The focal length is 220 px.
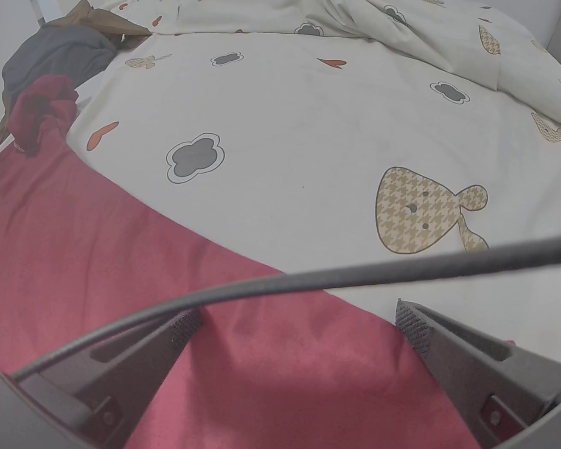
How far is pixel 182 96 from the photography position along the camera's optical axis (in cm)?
20.0

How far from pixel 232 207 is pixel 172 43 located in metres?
0.462

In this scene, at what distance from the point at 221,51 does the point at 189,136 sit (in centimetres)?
20.8

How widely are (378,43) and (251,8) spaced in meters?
0.248

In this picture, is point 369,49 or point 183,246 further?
point 369,49

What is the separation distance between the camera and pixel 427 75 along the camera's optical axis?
0.189m

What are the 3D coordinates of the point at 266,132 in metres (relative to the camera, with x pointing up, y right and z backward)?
(0.067, -0.011, -0.153)

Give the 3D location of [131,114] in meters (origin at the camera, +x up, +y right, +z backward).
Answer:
(0.114, -0.165, -0.197)

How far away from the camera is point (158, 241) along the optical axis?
4.38 inches

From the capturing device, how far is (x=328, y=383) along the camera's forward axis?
0.073 meters

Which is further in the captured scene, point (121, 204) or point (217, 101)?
point (217, 101)

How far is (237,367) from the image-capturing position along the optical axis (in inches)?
3.18

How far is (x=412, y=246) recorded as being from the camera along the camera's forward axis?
10.0cm

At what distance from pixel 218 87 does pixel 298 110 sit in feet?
0.330

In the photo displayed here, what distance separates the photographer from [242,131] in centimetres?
15.7

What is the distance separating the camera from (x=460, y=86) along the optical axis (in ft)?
0.582

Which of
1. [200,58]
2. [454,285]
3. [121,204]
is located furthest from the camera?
[200,58]

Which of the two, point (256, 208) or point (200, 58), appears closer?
point (256, 208)

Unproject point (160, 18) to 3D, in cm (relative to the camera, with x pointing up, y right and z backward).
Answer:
(62.9, -39.8, -46.8)

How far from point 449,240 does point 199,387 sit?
0.137m

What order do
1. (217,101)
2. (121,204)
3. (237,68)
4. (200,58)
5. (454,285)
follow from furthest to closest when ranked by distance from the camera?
(200,58), (237,68), (217,101), (121,204), (454,285)

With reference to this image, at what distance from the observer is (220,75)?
216mm

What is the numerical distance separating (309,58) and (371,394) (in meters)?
0.303
